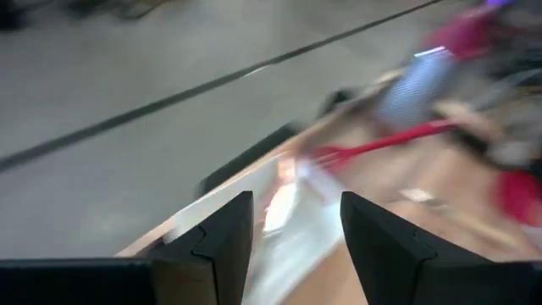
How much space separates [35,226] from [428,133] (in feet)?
4.844

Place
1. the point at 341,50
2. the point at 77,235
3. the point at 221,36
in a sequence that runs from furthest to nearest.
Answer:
the point at 341,50, the point at 221,36, the point at 77,235

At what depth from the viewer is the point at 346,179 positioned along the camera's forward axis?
0.484 meters

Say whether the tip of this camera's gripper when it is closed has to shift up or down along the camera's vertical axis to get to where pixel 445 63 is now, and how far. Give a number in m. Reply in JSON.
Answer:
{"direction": "up", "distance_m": 0.175}

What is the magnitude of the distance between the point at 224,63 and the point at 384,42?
186.4 centimetres

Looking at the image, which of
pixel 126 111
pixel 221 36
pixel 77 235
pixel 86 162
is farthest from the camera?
pixel 221 36

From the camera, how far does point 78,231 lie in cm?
116.5

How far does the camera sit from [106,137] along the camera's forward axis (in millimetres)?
1495

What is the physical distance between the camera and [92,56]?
1890 mm

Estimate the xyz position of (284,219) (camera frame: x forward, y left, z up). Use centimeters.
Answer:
(37.3, -1.5, -8.8)

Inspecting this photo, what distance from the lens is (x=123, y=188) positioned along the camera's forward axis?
1.330m

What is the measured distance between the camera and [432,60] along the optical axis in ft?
1.549

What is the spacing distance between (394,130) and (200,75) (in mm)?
1706

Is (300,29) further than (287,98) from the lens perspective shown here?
Yes

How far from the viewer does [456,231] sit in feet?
1.503

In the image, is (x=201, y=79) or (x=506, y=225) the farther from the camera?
(x=201, y=79)

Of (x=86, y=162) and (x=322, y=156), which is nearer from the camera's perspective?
(x=322, y=156)

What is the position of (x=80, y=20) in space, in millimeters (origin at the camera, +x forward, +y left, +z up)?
(2110, 1505, 1045)

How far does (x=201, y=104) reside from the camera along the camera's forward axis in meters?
1.812

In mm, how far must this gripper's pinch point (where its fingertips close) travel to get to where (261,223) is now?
243

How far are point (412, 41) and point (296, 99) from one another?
79.58 inches

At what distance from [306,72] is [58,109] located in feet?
5.692

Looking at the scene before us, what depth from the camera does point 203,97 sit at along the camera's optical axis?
1.858 m

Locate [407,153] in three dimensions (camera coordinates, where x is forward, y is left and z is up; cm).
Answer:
(56.5, -27.8, 0.3)

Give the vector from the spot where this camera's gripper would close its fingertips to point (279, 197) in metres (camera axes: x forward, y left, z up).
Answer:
(0.249, 0.003, -0.037)

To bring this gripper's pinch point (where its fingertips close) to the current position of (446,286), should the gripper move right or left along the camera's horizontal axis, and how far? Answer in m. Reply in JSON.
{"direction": "right", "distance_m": 0.022}

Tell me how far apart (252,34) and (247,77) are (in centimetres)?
67.5
